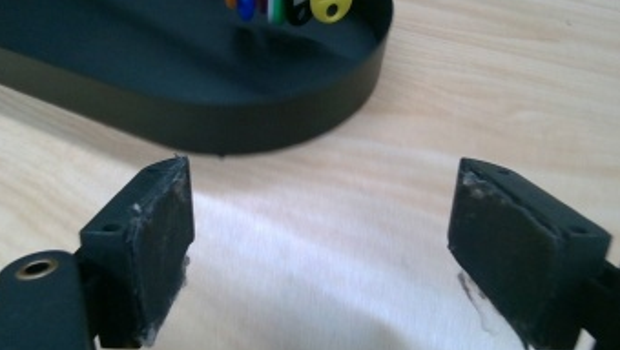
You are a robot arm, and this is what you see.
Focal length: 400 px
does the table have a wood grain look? yes, the surface is light with a wood grain pattern.
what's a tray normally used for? it's normally used for holding or carrying things.
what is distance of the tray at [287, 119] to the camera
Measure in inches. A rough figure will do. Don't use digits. six inches
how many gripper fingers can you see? there are two gripper fingers, one on each side.
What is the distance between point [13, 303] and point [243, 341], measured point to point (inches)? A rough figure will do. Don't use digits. three inches
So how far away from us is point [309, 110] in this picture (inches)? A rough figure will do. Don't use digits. six inches
